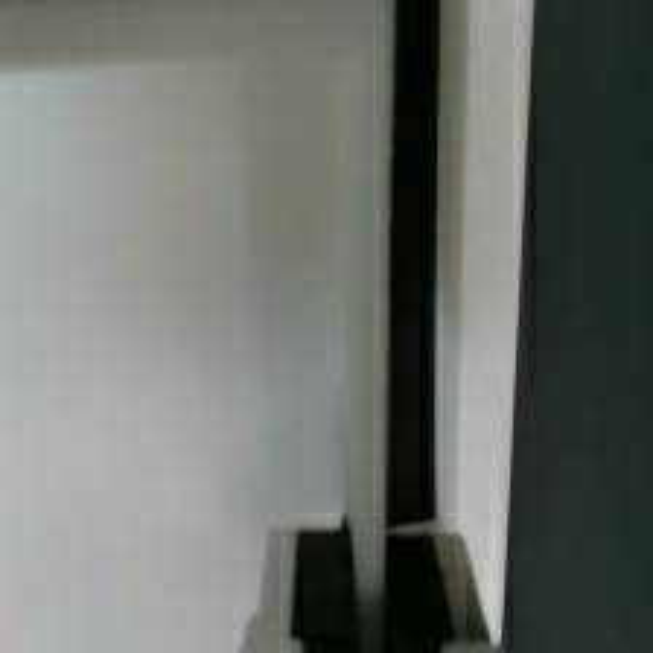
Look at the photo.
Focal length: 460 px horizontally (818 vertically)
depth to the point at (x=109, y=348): 13.8 cm
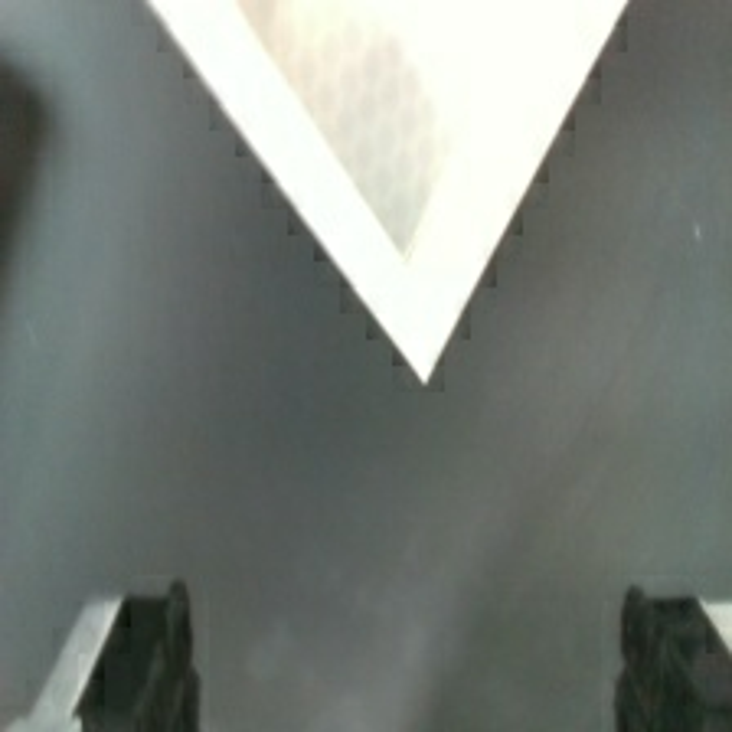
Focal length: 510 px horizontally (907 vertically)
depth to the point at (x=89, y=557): 16.7 cm
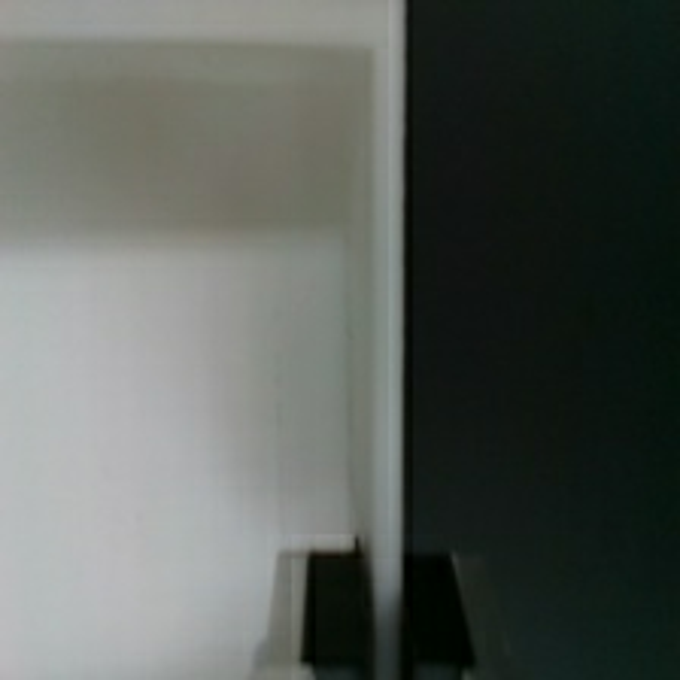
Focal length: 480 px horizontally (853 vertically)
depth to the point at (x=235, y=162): 13.6 cm
